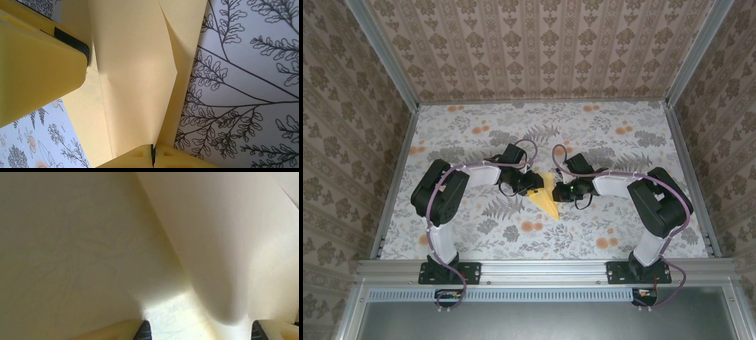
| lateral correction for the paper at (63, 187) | left |
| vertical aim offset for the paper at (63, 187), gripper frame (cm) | up 4.6 |
